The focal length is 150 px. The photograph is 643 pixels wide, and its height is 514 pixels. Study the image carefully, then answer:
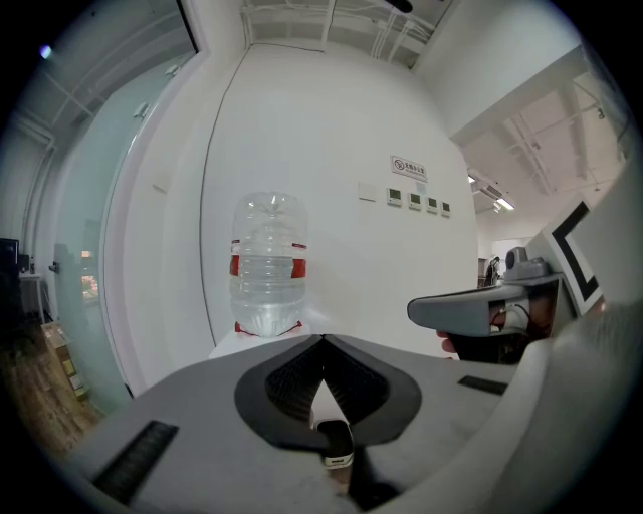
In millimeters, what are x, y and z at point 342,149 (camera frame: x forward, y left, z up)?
(692, -103, 572)

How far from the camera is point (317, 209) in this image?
666 millimetres

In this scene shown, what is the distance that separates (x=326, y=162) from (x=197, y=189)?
2.089 feet

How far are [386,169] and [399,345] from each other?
99.3 cm

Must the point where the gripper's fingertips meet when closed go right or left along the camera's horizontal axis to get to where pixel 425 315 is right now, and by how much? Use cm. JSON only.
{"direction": "right", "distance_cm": 8.6}

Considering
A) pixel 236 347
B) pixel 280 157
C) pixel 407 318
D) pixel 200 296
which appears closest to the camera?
pixel 236 347

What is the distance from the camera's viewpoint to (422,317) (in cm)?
12.1

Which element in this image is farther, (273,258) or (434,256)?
(434,256)

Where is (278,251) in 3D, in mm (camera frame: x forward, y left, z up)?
(409, 121, 17)

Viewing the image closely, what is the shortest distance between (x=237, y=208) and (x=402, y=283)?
80.6cm

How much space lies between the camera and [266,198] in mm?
412

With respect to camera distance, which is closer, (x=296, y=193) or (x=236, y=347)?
(x=236, y=347)

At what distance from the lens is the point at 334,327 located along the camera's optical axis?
26.35 inches

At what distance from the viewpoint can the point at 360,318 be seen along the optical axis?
0.692 meters

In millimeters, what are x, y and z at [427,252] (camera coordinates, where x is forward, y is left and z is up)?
(772, -606, 30)

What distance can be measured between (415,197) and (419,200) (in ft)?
0.108

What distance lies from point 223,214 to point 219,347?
1.738 ft

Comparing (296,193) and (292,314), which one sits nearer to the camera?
(292,314)

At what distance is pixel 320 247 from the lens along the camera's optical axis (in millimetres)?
667

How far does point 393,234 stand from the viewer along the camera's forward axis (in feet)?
2.402

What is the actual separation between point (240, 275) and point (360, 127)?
3.238 ft

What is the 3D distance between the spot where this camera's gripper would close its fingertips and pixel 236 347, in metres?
0.439

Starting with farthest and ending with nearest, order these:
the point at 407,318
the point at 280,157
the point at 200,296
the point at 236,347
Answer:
the point at 407,318, the point at 280,157, the point at 200,296, the point at 236,347

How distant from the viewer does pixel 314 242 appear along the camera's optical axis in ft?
2.174

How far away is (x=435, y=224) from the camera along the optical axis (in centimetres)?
78.9

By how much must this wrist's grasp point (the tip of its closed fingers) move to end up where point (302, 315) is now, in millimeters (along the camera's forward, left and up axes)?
(536, 95, -206)

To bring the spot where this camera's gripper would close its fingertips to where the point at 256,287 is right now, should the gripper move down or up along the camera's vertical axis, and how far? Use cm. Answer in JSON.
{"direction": "down", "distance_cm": 2.8}
